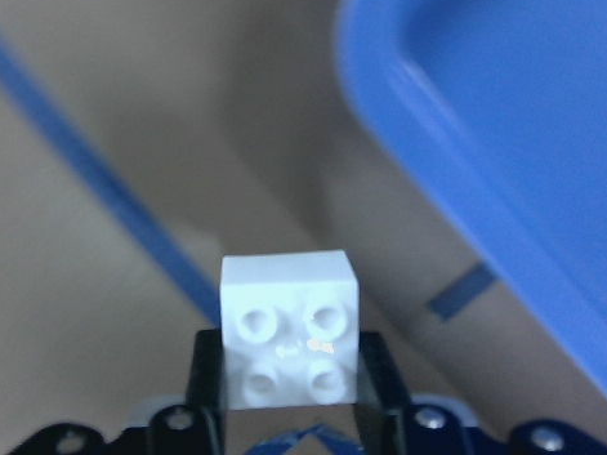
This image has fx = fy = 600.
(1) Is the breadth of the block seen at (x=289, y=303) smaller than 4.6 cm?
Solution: yes
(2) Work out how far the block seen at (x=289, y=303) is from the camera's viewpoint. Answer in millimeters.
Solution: 141
